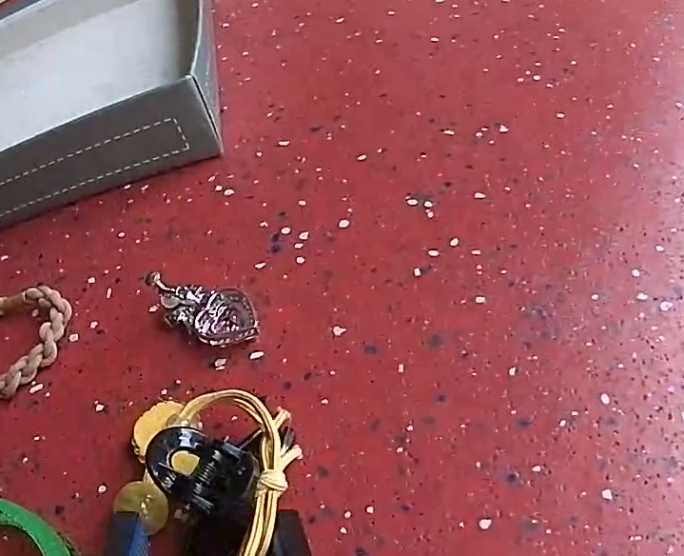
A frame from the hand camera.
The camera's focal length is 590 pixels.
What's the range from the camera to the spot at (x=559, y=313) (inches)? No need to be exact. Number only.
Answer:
6
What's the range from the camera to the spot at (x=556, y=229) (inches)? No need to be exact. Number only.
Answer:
7
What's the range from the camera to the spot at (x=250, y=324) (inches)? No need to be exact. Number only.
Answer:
6
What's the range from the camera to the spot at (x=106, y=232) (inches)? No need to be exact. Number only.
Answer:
8
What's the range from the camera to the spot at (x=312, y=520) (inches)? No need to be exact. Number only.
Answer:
5
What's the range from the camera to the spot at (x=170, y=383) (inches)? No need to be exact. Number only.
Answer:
6
